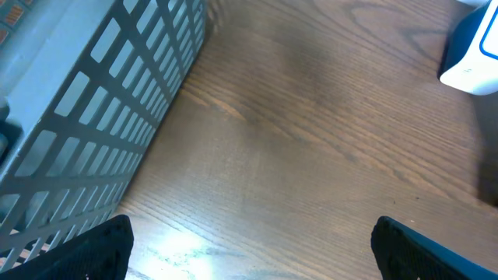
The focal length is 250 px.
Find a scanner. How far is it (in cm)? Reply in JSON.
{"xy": [475, 54], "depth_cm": 36.2}
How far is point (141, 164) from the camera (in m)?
0.361
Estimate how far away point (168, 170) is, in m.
0.364
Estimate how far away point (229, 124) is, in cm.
38.2
